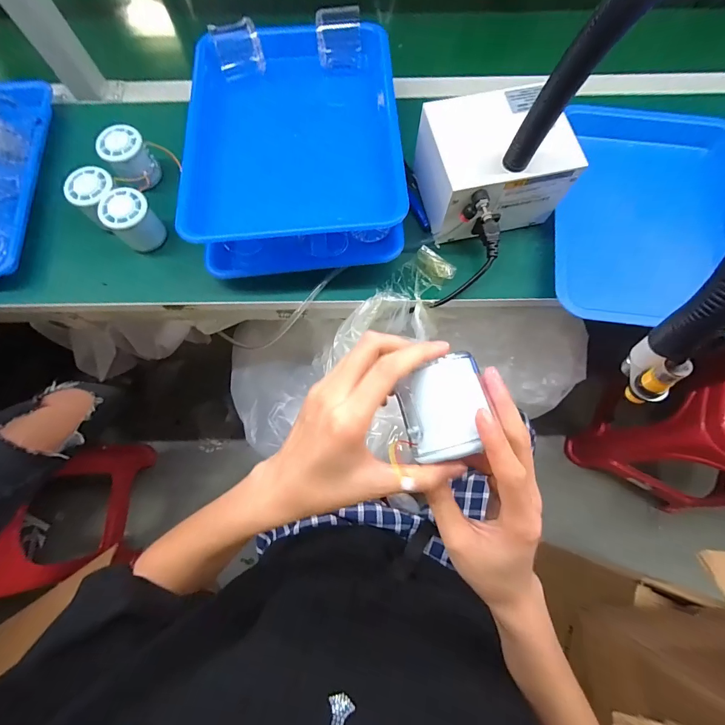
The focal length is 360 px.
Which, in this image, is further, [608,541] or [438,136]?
[608,541]

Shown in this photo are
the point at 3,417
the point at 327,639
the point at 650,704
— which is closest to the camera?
the point at 327,639

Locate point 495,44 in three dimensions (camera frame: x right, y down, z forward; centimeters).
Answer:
(38.1, -90.9, 101.8)

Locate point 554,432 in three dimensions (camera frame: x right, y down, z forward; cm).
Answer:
(60.5, 22.0, 111.9)

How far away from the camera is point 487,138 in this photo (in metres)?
0.407

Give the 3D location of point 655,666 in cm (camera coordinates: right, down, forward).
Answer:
(37.9, 39.3, 46.0)

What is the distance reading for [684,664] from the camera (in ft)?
1.385

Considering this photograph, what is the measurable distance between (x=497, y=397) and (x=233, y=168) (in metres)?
0.403

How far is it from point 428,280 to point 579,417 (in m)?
0.853

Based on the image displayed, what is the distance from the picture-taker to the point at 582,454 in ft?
3.462

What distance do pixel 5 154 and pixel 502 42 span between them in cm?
120.2

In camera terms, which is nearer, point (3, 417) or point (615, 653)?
point (615, 653)

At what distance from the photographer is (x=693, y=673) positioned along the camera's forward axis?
1.347ft

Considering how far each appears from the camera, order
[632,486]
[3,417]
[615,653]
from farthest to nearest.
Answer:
[632,486] > [3,417] > [615,653]

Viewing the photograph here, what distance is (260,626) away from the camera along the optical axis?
297 millimetres

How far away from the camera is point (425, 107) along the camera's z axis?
415 mm

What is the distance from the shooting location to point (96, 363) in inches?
26.96

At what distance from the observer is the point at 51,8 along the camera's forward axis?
0.472 meters

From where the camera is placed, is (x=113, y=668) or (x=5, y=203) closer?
(x=113, y=668)

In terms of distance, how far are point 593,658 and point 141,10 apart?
214.0 cm

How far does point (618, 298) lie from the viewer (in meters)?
0.578

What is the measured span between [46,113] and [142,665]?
72.6 centimetres

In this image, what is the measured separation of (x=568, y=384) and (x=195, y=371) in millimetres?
1059
